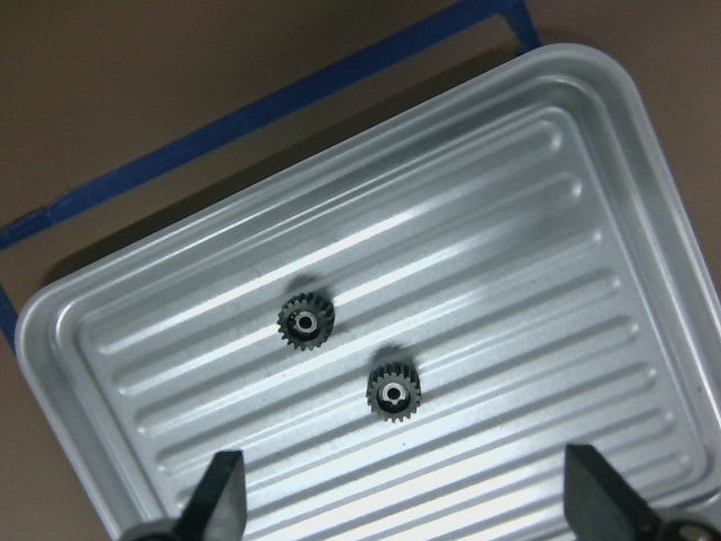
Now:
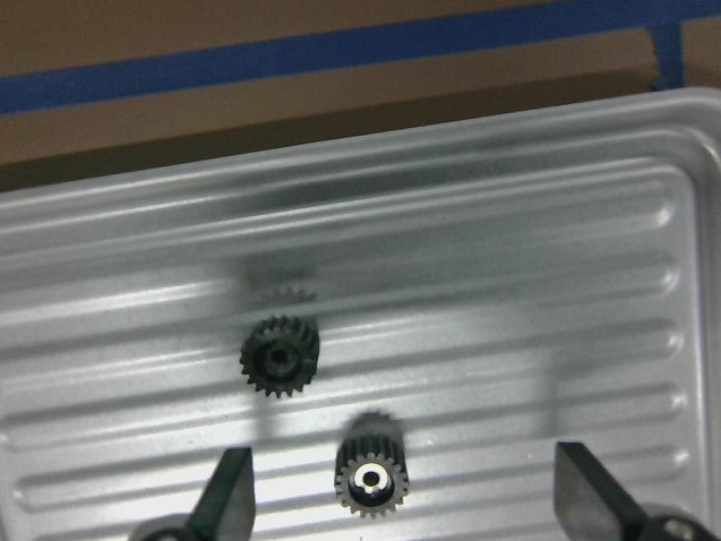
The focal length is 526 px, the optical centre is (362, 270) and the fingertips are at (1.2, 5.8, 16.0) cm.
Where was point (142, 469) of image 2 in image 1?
[236, 427]
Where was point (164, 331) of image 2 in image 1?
[226, 325]
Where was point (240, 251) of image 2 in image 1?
[261, 257]
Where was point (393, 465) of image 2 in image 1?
[404, 378]
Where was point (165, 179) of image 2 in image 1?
[199, 221]
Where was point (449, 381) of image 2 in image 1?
[434, 310]
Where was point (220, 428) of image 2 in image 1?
[281, 384]
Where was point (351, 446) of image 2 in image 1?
[374, 373]
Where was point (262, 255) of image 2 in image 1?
[276, 256]
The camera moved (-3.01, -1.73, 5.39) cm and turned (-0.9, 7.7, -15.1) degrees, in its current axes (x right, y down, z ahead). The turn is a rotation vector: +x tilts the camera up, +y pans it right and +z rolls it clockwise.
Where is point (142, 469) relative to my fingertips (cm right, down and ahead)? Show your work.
Match in image 1: (236, 427)
Lens distortion: small
Corrected for the turn = (236, 427) rotated by (0.9, -7.7, 15.1) degrees = (122, 376)
Shift in y = 376 - 469 = -93 px
Pixels from centre = 376 - 270 = 106 px
Depth = (focal length * move down - pixels from centre * move ahead) / shift = (526 * (-1.73) - 106 * 5.39) / (-93) = (-909.98 - 571.34) / (-93) = -1481.32 / (-93) = 15.9 cm
Right of the camera = (x - centre x) * depth / focal length = (142 - 362) * 15.9 / 526 = -6.7 cm
Down from the camera = (y - centre y) * depth / focal length = (469 - 270) * 15.9 / 526 = 6.0 cm
From the fingertips = (right, down, depth) - fingertips = (-6.7, 6.0, 15.9) - (1.2, 5.8, 16.0) = (-7.9, 0.2, -0.1) cm
Would the fingertips close on that exact spot? no
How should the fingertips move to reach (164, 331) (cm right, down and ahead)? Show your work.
Match in image 1: (226, 325)
Lens distortion: small
Corrected for the turn = (226, 325) rotated by (0.9, -7.7, 15.1) degrees = (139, 271)
Shift in y = 271 - 331 = -60 px
Pixels from centre = 271 - 270 = 1 px
Depth = (focal length * move down - pixels from centre * move ahead) / shift = (526 * (-1.73) - 1 * 5.39) / (-60) = (-909.98 - 5.39) / (-60) = -915.37 / (-60) = 15.3 cm
Right of the camera = (x - centre x) * depth / focal length = (164 - 362) * 15.3 / 526 = -5.8 cm
Down from the camera = (y - centre y) * depth / focal length = (331 - 270) * 15.3 / 526 = 1.8 cm
From the fingertips = (right, down, depth) - fingertips = (-5.8, 1.8, 15.3) - (1.2, 5.8, 16.0) = (-7.0, -4.0, -0.7) cm
Would the fingertips close on that exact spot? no
